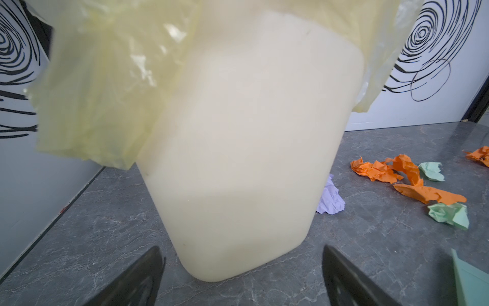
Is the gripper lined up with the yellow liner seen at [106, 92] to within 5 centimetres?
no

